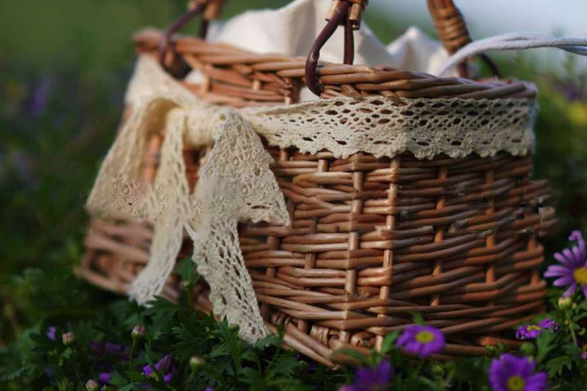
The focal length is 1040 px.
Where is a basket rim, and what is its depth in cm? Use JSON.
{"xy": [339, 70], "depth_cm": 47.4}
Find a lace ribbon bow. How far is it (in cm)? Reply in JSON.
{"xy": [171, 196], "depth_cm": 52.8}
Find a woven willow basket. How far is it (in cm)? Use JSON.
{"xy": [361, 197], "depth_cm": 47.5}
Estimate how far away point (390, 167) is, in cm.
47.4
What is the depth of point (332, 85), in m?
0.480
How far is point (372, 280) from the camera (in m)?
0.470
